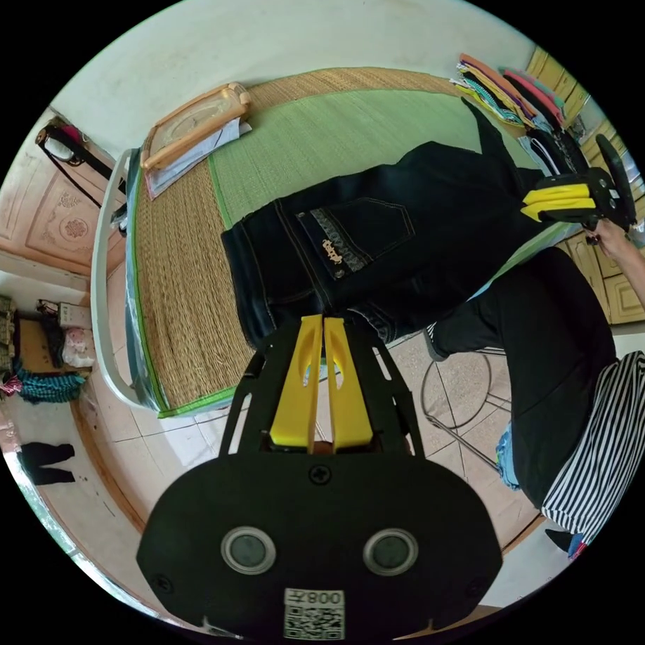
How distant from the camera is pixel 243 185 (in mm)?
348

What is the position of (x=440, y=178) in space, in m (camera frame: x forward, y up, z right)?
(0.291, 0.290, 0.238)

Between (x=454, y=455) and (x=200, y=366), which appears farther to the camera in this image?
(x=454, y=455)

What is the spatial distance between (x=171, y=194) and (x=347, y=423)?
623 mm

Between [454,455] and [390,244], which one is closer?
[390,244]

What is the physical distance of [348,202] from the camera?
0.308 metres

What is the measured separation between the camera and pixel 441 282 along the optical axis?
289mm

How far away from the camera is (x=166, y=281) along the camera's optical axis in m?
0.333

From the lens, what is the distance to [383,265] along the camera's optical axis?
288 mm

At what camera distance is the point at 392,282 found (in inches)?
11.39

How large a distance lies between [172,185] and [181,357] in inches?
18.18

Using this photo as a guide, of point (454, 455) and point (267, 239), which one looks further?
point (454, 455)

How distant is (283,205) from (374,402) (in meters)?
0.345

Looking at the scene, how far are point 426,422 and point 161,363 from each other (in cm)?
108.9

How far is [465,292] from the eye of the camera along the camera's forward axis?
0.293 meters

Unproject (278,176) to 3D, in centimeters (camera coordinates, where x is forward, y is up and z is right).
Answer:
(34.6, 31.1, -9.2)

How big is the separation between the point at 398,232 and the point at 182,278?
0.412m

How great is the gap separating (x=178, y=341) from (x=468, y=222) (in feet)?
1.938

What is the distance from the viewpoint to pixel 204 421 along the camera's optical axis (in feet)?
2.849

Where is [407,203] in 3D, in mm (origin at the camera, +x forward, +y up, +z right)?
(295, 211, 150)

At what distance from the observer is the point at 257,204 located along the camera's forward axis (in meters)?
0.341
